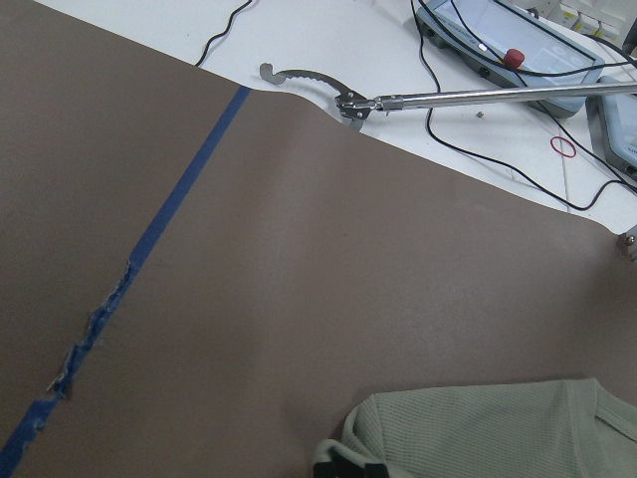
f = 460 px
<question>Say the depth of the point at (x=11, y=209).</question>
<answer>11.1 inches</answer>
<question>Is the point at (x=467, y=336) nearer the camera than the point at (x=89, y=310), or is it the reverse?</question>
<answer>the point at (x=89, y=310)</answer>
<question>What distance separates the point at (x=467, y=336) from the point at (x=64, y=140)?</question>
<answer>12.2 inches</answer>
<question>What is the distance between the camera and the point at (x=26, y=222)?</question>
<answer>11.0 inches</answer>
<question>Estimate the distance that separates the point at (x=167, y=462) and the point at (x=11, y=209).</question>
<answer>7.1 inches</answer>
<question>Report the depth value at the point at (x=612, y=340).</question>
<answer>13.9 inches</answer>
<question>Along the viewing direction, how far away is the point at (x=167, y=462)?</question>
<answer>9.0 inches</answer>
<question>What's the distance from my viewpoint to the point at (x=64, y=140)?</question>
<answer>12.7 inches</answer>
